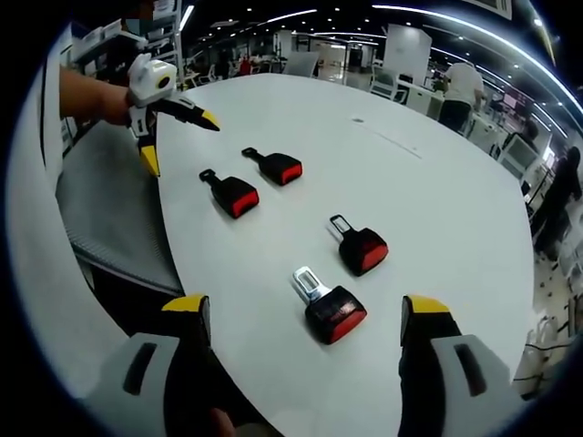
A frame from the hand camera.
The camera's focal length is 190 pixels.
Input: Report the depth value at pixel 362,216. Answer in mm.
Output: 293 mm
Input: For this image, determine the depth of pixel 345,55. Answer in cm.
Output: 246.9 cm
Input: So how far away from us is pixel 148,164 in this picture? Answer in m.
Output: 0.219 m
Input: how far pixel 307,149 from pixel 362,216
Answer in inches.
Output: 8.3 in
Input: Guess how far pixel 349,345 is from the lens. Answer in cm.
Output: 16.5 cm
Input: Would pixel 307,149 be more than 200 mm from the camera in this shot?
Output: yes
